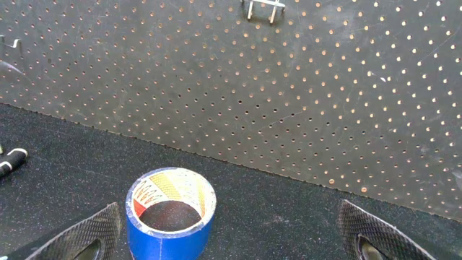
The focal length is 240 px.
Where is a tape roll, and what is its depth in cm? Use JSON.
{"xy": [167, 184], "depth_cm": 27.3}
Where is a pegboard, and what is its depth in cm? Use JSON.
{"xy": [310, 97], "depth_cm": 31.9}
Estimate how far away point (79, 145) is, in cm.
35.3
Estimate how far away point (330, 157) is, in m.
0.349
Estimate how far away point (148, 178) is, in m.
0.246
